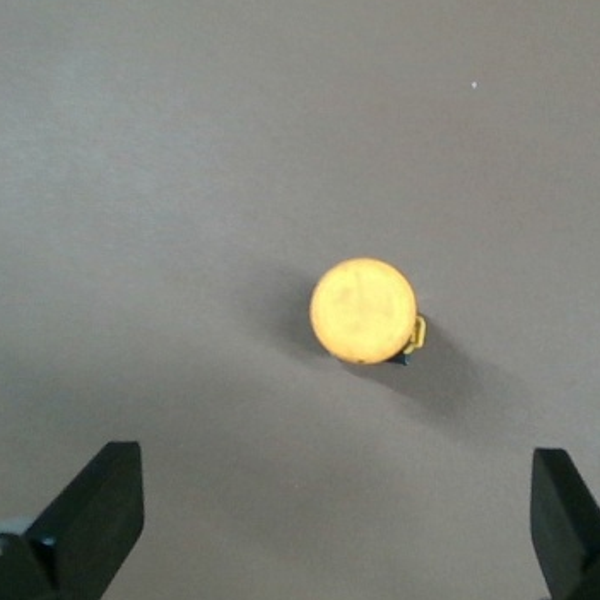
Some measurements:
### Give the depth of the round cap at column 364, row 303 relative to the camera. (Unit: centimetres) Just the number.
21.8

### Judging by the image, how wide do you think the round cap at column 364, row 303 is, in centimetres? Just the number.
3.5

